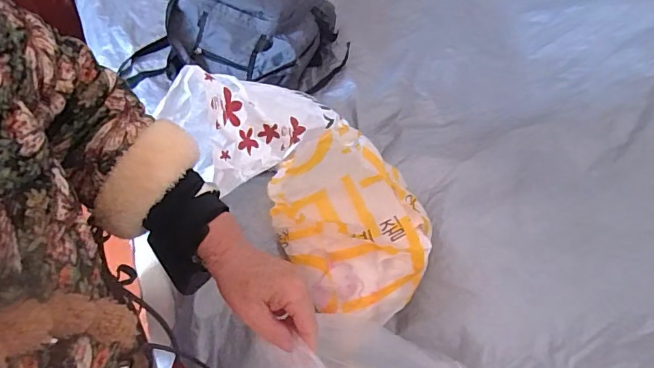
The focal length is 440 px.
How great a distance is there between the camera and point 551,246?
0.673 metres

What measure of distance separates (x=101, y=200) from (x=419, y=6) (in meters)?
1.024

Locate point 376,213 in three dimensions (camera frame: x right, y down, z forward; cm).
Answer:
(6.5, 3.9, 57.5)

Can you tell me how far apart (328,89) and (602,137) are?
1.831 feet

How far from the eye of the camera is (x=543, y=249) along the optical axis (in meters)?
0.669

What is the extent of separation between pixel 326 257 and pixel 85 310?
351 mm

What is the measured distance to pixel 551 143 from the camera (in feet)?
2.744

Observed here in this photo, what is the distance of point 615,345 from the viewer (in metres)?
0.629

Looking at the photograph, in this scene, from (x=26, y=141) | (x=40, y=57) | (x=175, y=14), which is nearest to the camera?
(x=26, y=141)

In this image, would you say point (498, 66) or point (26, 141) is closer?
point (26, 141)

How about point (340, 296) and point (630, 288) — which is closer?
point (340, 296)

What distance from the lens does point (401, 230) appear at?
578mm

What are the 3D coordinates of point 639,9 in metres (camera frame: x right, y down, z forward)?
(0.728, -0.406, 1.021)

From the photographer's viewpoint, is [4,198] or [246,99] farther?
[246,99]

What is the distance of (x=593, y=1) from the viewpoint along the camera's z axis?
109.5 centimetres

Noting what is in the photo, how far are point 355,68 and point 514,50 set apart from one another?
17.19 inches

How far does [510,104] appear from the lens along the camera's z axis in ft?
3.181

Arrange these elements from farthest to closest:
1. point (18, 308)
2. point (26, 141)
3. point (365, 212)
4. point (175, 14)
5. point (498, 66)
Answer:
point (498, 66)
point (175, 14)
point (365, 212)
point (26, 141)
point (18, 308)

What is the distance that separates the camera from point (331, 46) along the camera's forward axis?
101.3 cm

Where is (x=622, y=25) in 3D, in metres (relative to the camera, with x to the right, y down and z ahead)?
(0.686, -0.367, 1.016)

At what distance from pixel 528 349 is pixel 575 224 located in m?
0.228

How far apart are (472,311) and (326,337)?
282 mm

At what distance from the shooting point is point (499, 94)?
0.997 meters
